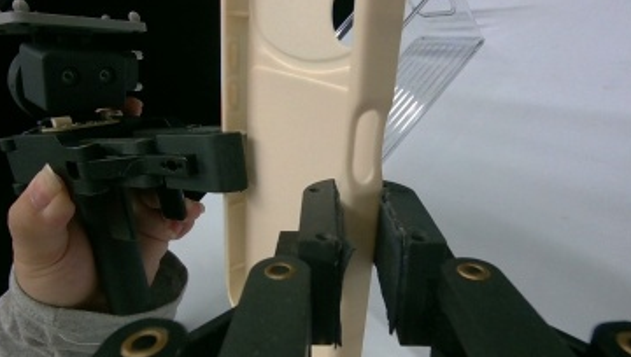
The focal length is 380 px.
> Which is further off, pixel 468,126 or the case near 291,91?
pixel 468,126
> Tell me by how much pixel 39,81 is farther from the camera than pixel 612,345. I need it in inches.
approximately 5.2 in
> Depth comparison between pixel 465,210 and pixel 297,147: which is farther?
pixel 465,210
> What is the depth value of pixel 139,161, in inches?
approximately 6.2 in
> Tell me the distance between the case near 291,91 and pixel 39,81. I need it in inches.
approximately 5.6 in
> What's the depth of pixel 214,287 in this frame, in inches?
approximately 14.9 in
